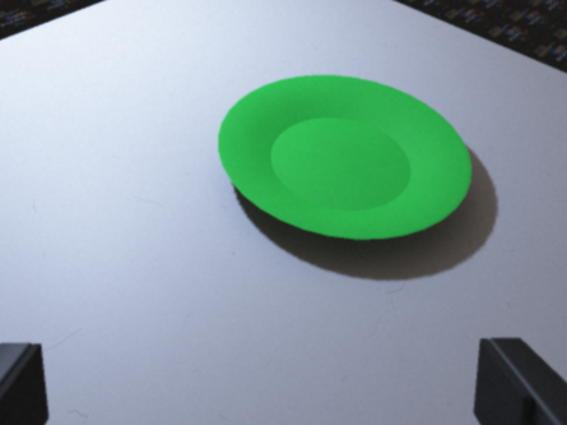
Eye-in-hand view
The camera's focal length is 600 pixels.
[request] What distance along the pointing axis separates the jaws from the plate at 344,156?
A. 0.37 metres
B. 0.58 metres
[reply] A
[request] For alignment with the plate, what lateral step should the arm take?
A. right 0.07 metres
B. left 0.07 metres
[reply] A
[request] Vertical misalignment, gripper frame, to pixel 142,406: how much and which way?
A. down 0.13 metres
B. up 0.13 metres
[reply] A
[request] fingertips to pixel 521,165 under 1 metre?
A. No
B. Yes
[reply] B
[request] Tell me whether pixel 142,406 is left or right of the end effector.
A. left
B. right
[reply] A
